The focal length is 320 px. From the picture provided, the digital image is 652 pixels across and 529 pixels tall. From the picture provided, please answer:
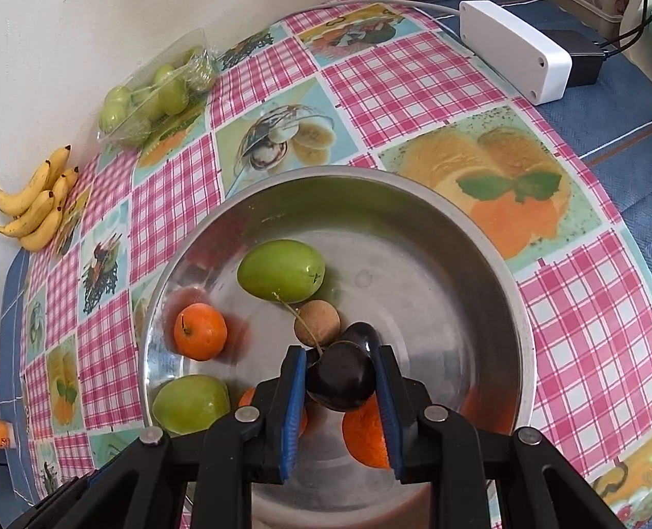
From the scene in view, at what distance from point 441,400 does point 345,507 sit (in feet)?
0.28

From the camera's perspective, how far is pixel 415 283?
170 millimetres

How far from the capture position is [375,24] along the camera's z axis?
0.886 ft

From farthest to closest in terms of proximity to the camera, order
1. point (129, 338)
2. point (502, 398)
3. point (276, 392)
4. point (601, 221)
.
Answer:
point (129, 338)
point (601, 221)
point (502, 398)
point (276, 392)

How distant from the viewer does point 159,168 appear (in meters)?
0.30

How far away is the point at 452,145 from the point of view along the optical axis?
192 mm

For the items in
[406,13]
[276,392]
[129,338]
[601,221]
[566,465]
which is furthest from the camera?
[406,13]

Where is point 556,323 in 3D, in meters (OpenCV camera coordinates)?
(0.124, 0.031, 0.134)

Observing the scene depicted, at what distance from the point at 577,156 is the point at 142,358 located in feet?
1.09

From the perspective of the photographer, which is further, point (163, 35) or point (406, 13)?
point (163, 35)

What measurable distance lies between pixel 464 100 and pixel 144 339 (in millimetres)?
293

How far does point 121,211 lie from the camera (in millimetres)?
311

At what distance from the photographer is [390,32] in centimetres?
25.4

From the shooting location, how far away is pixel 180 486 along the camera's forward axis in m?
0.06

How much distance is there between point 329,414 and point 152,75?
0.48 meters

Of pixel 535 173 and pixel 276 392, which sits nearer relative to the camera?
pixel 276 392

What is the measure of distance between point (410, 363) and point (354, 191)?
0.330 ft

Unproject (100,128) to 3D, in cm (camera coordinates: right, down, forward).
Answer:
(-30.1, -18.3, 31.2)

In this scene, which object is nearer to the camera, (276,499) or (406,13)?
(276,499)

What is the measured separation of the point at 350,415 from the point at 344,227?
0.11m

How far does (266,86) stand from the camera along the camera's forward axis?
11.14 inches

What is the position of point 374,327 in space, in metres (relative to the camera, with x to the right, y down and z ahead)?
(0.025, 0.033, 0.159)

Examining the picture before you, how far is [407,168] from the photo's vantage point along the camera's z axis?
0.650 ft
